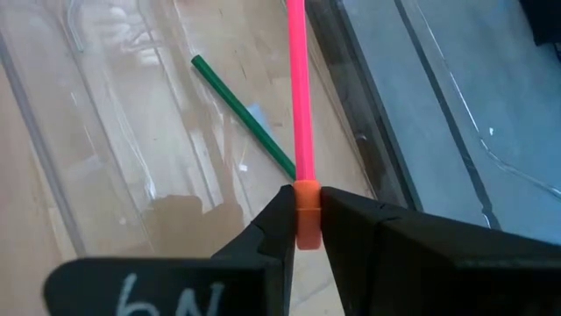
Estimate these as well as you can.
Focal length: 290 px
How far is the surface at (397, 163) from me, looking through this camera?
The distance between the lens and the surface at (397, 163) is 21.4 cm.
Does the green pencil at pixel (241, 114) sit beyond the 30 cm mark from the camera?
No.
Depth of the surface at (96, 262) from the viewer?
The surface at (96, 262) has a depth from the camera of 3.6 cm.
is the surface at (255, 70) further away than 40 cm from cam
No.
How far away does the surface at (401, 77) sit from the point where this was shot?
In camera coordinates, the surface at (401, 77) has a depth of 23.8 cm.
